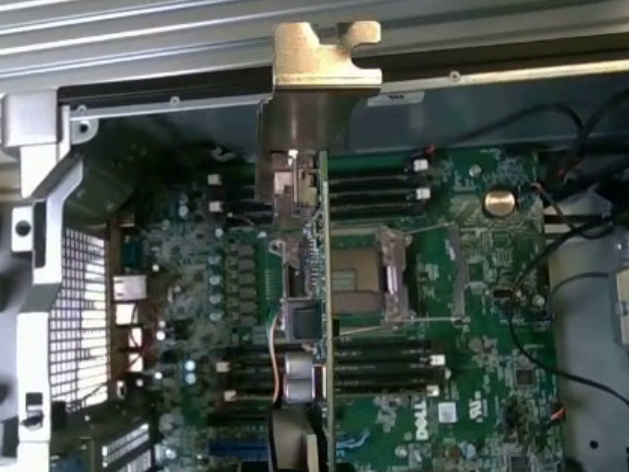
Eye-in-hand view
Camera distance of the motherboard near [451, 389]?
Roughly 0.418 metres

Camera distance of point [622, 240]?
Roughly 0.436 metres

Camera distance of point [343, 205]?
Roughly 0.436 metres

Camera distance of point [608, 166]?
Roughly 0.442 metres

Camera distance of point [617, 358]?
Roughly 0.428 metres

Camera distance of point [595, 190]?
Roughly 0.446 metres

